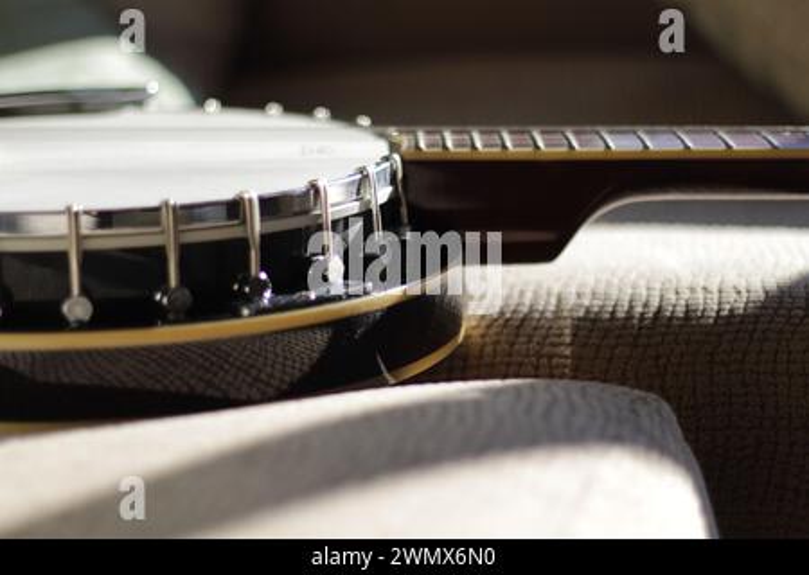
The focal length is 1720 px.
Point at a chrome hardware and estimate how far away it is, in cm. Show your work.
Position in the image: (256, 277)
Opposite edges: (248, 193), (252, 313)
Apparent size = sqrt((252 - 248)**2 + (313 - 193)**2) = 120 px
Physical size ~ 5.0 cm
Depth = focal length * physical size / apparent size = 1720 * 5.0 / 120 = 71.7 cm
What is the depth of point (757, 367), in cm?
81.6
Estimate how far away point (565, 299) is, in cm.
85.6
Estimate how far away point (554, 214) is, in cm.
89.7
